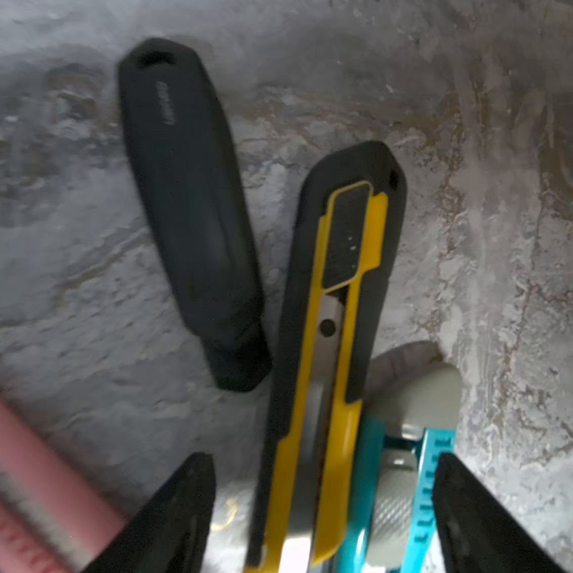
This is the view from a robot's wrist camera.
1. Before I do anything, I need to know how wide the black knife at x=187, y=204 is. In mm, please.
roughly 30 mm
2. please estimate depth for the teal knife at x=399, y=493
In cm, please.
roughly 10.8 cm
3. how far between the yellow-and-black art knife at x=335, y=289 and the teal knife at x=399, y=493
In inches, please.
roughly 2.5 in
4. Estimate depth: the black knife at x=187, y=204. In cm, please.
roughly 10.4 cm
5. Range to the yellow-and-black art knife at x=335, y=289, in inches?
roughly 4.2 in
